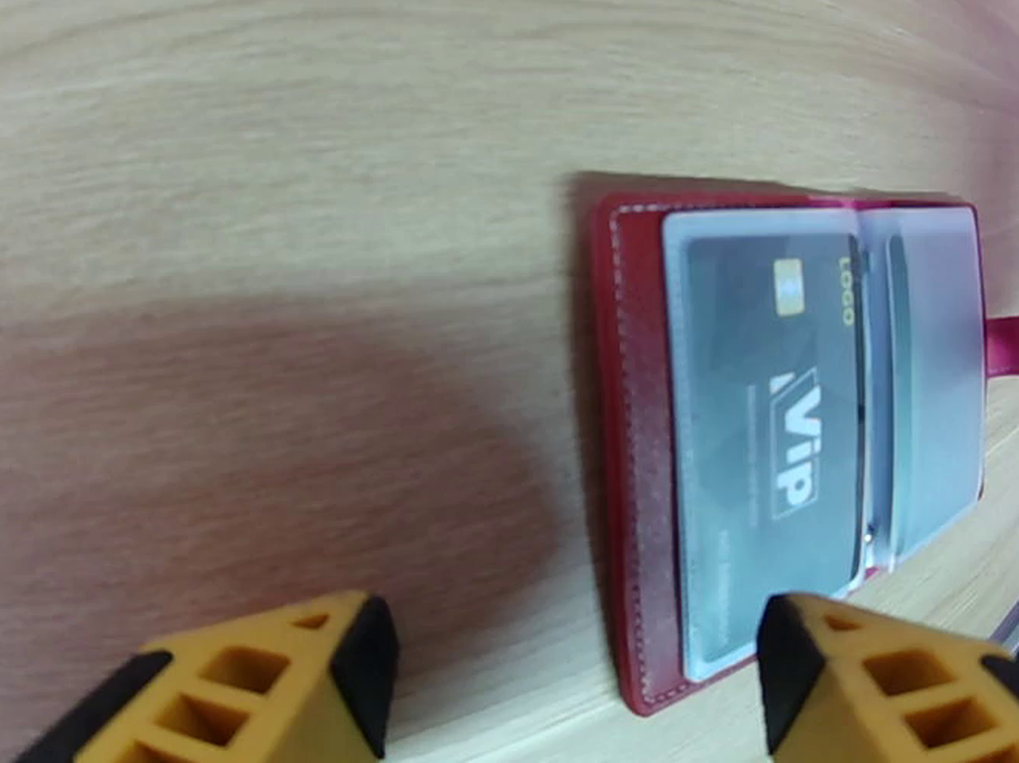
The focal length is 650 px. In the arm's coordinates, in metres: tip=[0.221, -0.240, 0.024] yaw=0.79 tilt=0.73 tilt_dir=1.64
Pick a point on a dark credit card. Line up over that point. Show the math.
Dark credit card: pixel (759, 412)
Where the gripper would land: (522, 586)
Error right in the image: about 0.048 m
Error up in the image: about 0.029 m
Image right, in the arm's axes = (cos(yaw), sin(yaw)) = (cos(0.79), sin(0.79)) = (0.704, 0.710)
Image up, in the arm's axes = (-sin(yaw), cos(yaw)) = (-0.710, 0.704)
Move = error right * image right + error up * image up = 0.048 * (0.704, 0.710) + 0.029 * (-0.710, 0.704) = (0.013, 0.054) m
Goal = tip + move = (0.221, -0.240) + (0.013, 0.054) = (0.234, -0.186) m
Length of the move = sqrt(0.013^2 + 0.054^2) = 0.056 m
Lined up already (within 0.02 m)? 0.056 >= 0.02, so no
